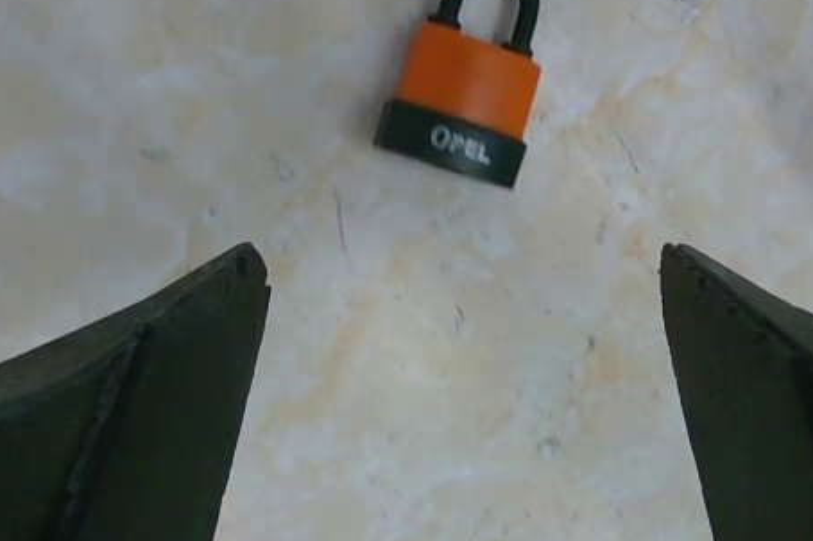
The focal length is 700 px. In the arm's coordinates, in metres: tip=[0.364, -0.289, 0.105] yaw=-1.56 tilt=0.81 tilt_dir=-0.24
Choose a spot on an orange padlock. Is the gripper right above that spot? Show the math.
Orange padlock: pixel (461, 103)
Going straight down, the gripper lands at: (402, 209)
Offset right in the image ≈ 0.014 m
Offset up in the image ≈ 0.035 m
Image right, in the arm's axes = (cos(yaw), sin(yaw)) = (cos(-1.56), sin(-1.56)) = (0.011, -1.000)
Image up, in the arm's axes = (-sin(yaw), cos(yaw)) = (1.000, 0.011)
Move = offset right × image right + offset up × image up = 0.014 × (0.011, -1.000) + 0.035 × (1.000, 0.011) = (0.035, -0.014) m
Target = tip + move = (0.364, -0.289) + (0.035, -0.014) = (0.399, -0.303) m
Distance to move = √(0.035² + (-0.014)²) = 0.038 m
Lined up (within 0.02 m)? 0.038 ≥ 0.02, so no
